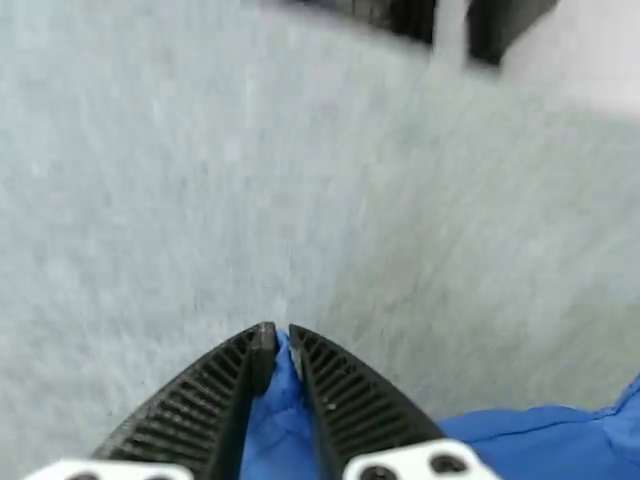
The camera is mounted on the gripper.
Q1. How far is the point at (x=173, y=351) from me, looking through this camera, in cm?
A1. Maybe 27.0 cm.

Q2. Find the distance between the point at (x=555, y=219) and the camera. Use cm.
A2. Maybe 36.3 cm.

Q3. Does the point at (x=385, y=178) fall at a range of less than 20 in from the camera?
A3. Yes.

